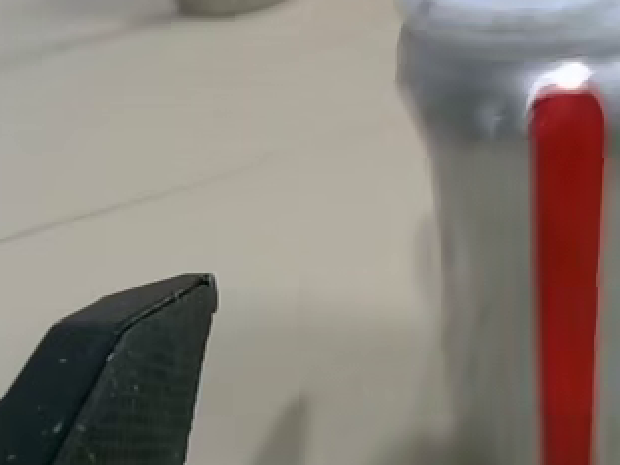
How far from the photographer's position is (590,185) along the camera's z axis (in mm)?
106

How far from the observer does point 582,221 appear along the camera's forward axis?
0.109m

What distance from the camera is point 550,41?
101 millimetres

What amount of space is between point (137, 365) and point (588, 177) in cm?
6.4

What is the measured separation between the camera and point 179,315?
3.64 inches

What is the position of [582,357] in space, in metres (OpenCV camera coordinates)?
(0.044, 0.020, 0.124)

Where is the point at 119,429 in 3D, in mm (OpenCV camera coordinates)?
(-17, 18, 74)

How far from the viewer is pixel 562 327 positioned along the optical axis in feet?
0.393

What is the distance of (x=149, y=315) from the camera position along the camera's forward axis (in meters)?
0.084

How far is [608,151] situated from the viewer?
0.340ft

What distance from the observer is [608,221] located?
0.363 feet

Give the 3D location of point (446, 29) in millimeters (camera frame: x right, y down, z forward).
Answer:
(19, -28, 107)

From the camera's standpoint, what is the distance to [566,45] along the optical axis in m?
0.100
